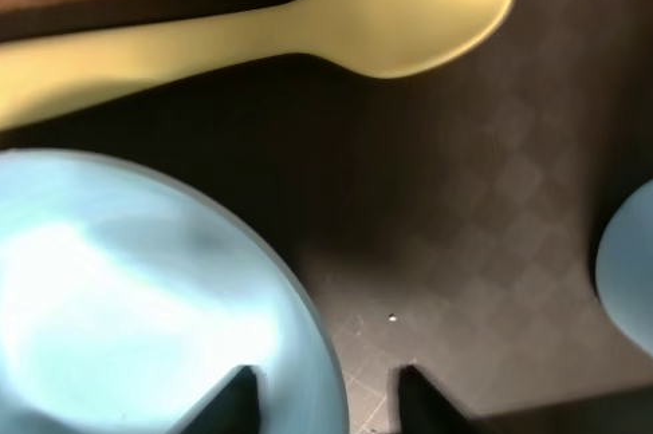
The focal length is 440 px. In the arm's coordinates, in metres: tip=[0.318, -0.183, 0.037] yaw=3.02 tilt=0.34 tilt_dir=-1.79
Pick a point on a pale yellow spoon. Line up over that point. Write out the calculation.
Pale yellow spoon: pixel (8, 85)
Going straight down, the gripper lands at: (319, 387)
Gap right in the image ≈ -0.085 m
Gap up in the image ≈ 0.070 m
Image right, in the arm's axes = (cos(yaw), sin(yaw)) = (cos(3.02), sin(3.02)) = (-0.993, 0.121)
Image up, in the arm's axes = (-sin(yaw), cos(yaw)) = (-0.121, -0.993)
Move = gap right · image right + gap up · image up = -0.085 · (-0.993, 0.121) + 0.070 · (-0.121, -0.993) = (0.076, -0.080) m
Goal = tip + move = (0.318, -0.183) + (0.076, -0.080) = (0.394, -0.263) m
Length of the move = √(0.076² + (-0.080)²) = 0.110 m
Already lined up (within 0.02 m)? 0.110 ≥ 0.02, so no
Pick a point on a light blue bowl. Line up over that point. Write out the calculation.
Light blue bowl: pixel (89, 291)
Going straight down, the gripper lands at: (319, 387)
Gap right in the image ≈ -0.068 m
Gap up in the image ≈ 0.011 m
Image right, in the arm's axes = (cos(yaw), sin(yaw)) = (cos(3.02), sin(3.02)) = (-0.993, 0.121)
Image up, in the arm's axes = (-sin(yaw), cos(yaw)) = (-0.121, -0.993)
Move = gap right · image right + gap up · image up = -0.068 · (-0.993, 0.121) + 0.011 · (-0.121, -0.993) = (0.066, -0.019) m
Goal = tip + move = (0.318, -0.183) + (0.066, -0.019) = (0.384, -0.202) m
Length of the move = √(0.066² + (-0.019)²) = 0.069 m
Already lined up (within 0.02 m)? 0.069 ≥ 0.02, so no
